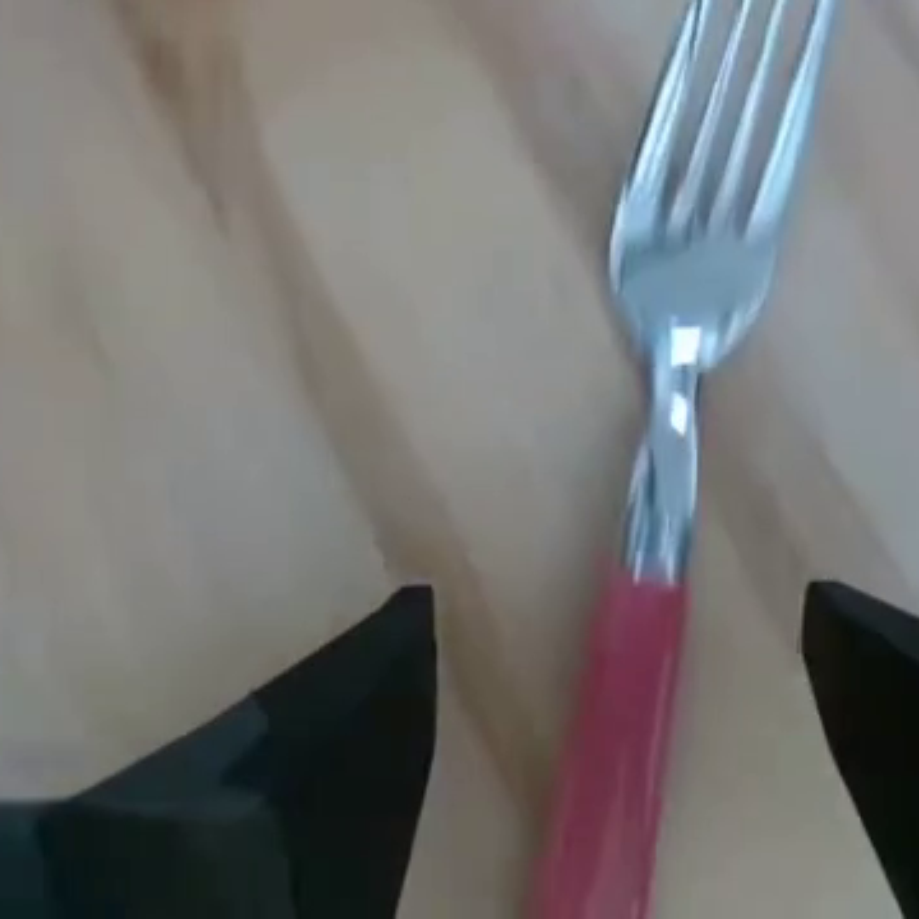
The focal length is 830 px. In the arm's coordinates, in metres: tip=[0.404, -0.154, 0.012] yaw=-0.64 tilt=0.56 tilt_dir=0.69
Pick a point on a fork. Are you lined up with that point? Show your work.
Fork: at (659, 486)
Going straight down, the gripper lands at: (601, 613)
Gap right in the image: about 0.009 m
Gap up in the image: about 0.019 m
Image right, in the arm's axes = (cos(yaw), sin(yaw)) = (cos(-0.64), sin(-0.64)) = (0.802, -0.597)
Image up, in the arm's axes = (-sin(yaw), cos(yaw)) = (0.597, 0.802)
Move = gap right * image right + gap up * image up = 0.009 * (0.802, -0.597) + 0.019 * (0.597, 0.802) = (0.019, 0.010) m
New position = tip + move = (0.404, -0.154) + (0.019, 0.010) = (0.423, -0.144) m
Length of the move = sqrt(0.019^2 + 0.010^2) = 0.021 m
Lined up (within 0.02 m)? 0.021 >= 0.02, so no
